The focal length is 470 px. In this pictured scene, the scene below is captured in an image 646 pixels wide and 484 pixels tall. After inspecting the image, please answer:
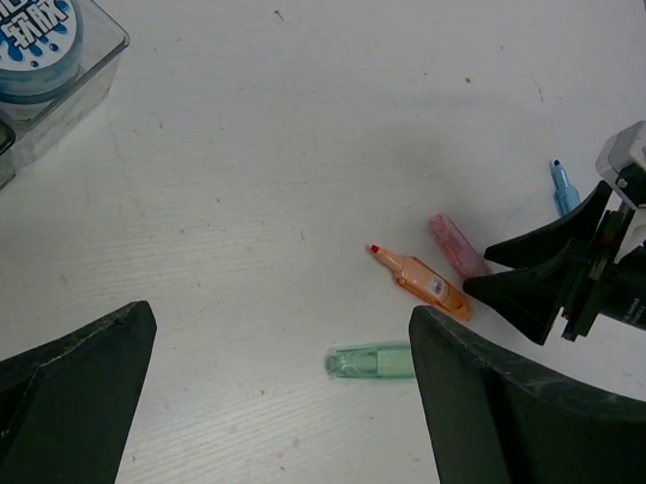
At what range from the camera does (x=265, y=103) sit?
36.1cm

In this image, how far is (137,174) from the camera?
30.4cm

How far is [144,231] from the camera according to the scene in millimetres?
301

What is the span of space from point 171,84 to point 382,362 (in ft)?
0.84

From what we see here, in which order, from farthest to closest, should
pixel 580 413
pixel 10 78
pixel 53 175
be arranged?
pixel 53 175 → pixel 10 78 → pixel 580 413

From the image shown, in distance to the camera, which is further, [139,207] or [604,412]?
[139,207]

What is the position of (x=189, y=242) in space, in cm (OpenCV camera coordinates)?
(-9.0, 0.0, 31.4)

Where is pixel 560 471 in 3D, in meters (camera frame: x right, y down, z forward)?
(0.033, 0.032, 0.065)

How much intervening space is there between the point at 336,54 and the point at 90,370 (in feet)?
1.18

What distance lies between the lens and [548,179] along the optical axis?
519mm

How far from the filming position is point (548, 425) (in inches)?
2.68

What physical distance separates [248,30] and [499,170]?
0.28 m

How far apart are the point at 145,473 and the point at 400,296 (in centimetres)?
23.2

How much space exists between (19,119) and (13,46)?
33mm

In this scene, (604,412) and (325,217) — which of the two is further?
(325,217)

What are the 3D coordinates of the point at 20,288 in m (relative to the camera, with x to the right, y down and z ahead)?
(-0.175, 0.027, 0.260)

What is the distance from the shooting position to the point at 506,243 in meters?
0.42

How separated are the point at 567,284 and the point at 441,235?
0.367ft

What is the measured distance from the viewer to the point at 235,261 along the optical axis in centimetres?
32.9

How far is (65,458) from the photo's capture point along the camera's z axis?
92 millimetres

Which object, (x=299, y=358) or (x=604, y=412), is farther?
(x=299, y=358)

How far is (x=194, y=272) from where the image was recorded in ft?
1.03

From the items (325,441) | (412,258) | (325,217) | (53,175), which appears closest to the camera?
(53,175)
